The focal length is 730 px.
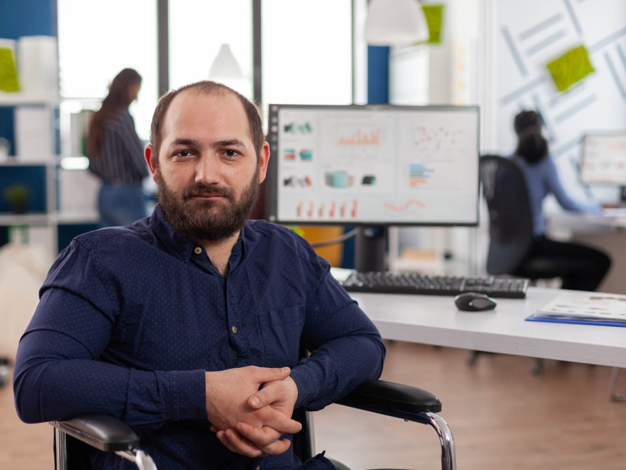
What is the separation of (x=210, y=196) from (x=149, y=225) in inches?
5.9

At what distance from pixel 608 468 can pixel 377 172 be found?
4.40ft

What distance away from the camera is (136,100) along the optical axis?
166 inches

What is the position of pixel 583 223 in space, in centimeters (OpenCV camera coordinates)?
(164, -7, 447)

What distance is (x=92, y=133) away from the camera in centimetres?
408

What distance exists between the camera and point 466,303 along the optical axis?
170cm

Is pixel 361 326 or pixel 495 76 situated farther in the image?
pixel 495 76

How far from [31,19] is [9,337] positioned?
7.77 ft

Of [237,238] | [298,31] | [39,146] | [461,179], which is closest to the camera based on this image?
[237,238]

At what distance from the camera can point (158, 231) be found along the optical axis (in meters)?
1.37

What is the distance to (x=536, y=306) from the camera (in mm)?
1748

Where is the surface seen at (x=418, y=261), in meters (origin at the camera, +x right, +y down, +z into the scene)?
(0.71, 0.17, 4.92)

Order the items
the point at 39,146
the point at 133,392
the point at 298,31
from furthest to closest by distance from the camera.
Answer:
the point at 298,31, the point at 39,146, the point at 133,392

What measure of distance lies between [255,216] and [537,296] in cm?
245

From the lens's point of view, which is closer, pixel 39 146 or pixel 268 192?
pixel 268 192

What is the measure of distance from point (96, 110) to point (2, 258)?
1072mm

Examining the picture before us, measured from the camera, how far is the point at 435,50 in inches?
205

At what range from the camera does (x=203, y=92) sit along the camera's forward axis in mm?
1349

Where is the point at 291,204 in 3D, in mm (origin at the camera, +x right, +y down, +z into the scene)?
(-65, -91, 2206)

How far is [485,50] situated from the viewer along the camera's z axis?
4.85 meters

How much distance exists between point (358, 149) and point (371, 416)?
1.37 meters

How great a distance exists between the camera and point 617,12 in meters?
5.16
